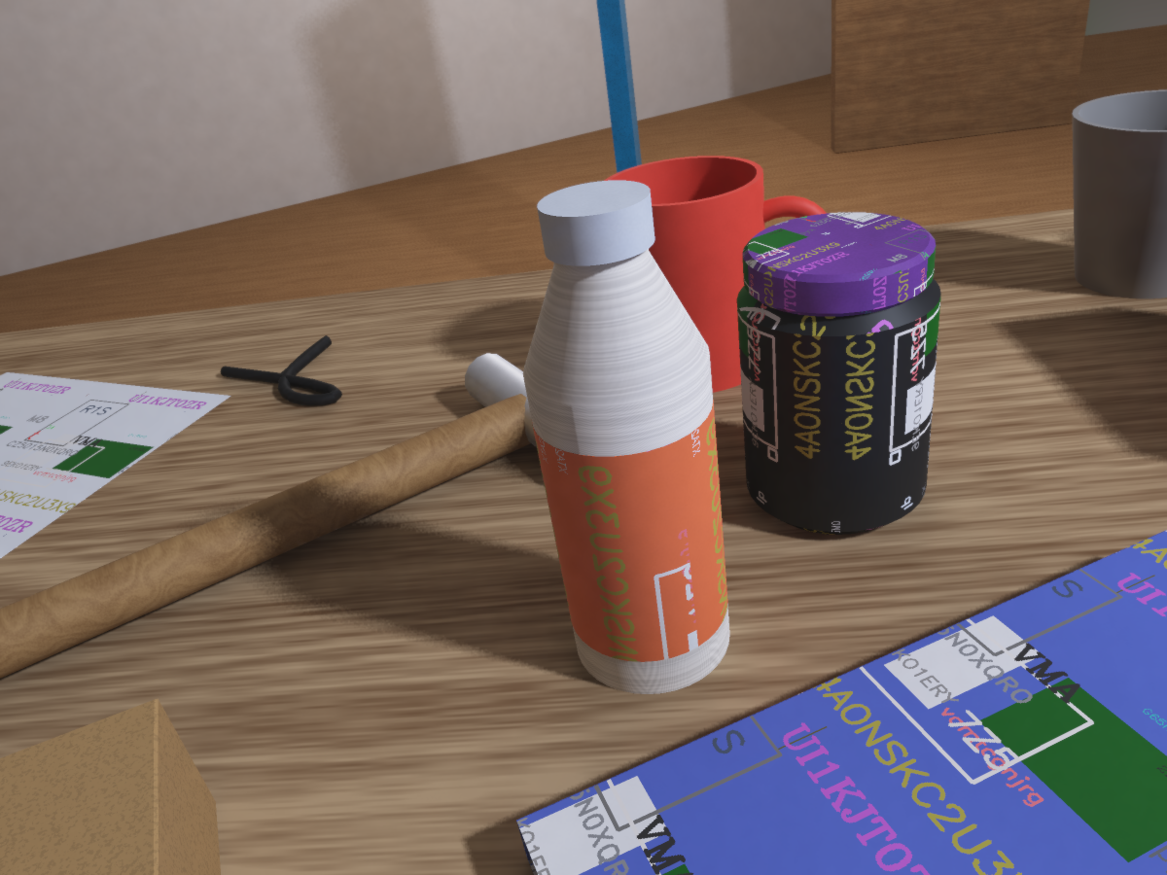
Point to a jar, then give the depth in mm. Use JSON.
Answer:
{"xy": [838, 368], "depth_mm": 301}

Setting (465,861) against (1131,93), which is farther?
(1131,93)

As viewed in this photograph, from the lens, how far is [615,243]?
0.732ft

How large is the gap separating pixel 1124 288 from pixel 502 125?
3.671 metres

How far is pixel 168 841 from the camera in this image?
0.218m

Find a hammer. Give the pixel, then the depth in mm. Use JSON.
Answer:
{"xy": [269, 524], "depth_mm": 370}

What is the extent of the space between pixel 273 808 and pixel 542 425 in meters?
0.146

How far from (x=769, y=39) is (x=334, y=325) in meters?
4.142

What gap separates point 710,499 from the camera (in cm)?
26.4

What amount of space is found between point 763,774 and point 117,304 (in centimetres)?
309.5

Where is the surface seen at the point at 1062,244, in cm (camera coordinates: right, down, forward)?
(30.0, -12.1, 55.2)

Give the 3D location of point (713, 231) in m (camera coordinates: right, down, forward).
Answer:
(0.061, -0.096, 0.411)

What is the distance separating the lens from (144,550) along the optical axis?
35.7 centimetres

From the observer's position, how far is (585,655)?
0.975 ft

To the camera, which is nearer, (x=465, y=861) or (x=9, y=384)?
(x=465, y=861)

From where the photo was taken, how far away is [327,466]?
44.5 cm

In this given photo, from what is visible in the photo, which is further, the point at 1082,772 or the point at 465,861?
the point at 465,861

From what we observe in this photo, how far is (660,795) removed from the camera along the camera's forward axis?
236 millimetres

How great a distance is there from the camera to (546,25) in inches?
147.43
